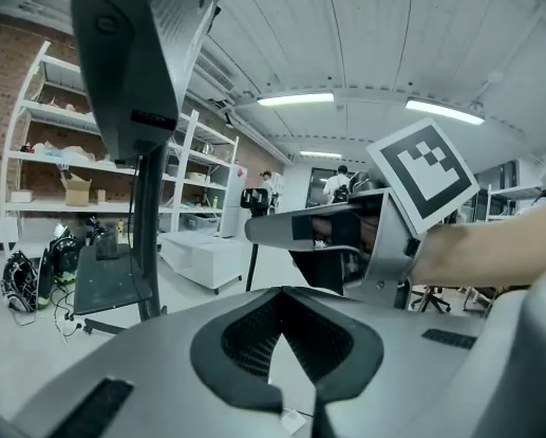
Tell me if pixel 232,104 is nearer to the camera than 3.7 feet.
no

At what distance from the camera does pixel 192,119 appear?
approximately 5.9 feet

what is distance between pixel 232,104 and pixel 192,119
approximately 3.9 feet

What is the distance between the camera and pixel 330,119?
approximately 9.4 feet

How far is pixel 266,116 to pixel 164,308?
approximately 12.8 feet

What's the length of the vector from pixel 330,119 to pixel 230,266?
approximately 10.8 feet

